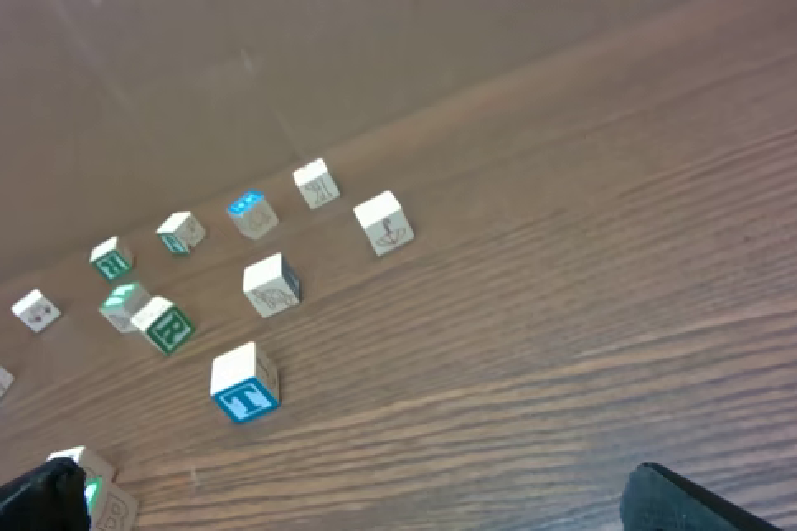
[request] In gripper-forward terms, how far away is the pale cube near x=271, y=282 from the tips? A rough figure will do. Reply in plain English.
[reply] Looking down the gripper's axis, the fingertips are behind the pale cube near x=271, y=282 by 11 inches.
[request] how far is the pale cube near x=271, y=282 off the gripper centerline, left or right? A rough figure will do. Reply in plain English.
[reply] Centering the tool tip on the pale cube near x=271, y=282 calls for a sideways translation of 3 inches to the left.
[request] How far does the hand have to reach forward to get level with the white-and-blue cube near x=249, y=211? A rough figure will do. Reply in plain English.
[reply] Moving straight along its axis, the tool tip reaches the level of the white-and-blue cube near x=249, y=211 after 15 inches.
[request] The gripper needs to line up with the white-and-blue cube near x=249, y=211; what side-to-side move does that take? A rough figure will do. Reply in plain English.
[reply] Measured left/right from the fingertips, the white-and-blue cube near x=249, y=211 sits 4 inches to the left.
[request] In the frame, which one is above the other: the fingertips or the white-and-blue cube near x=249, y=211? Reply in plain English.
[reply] In the frame, the white-and-blue cube near x=249, y=211 is above the fingertips.
